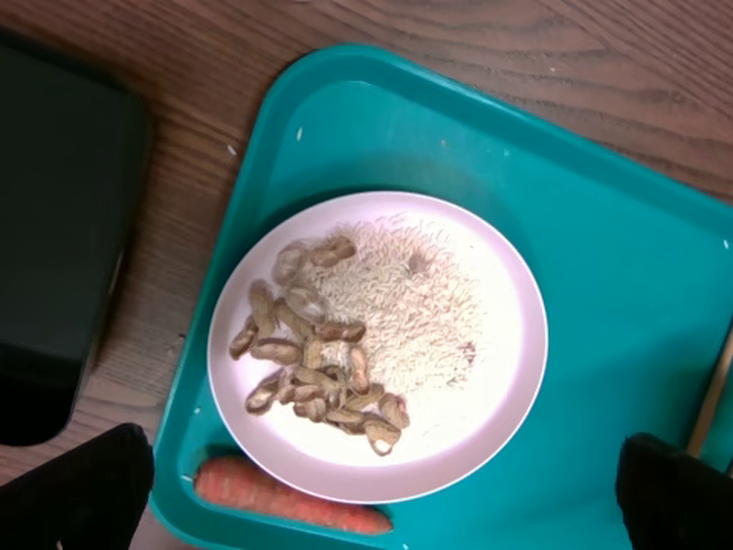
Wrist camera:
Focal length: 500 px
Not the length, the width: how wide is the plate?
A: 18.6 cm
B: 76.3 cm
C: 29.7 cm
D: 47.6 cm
A
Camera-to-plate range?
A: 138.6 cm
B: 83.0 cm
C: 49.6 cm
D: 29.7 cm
D
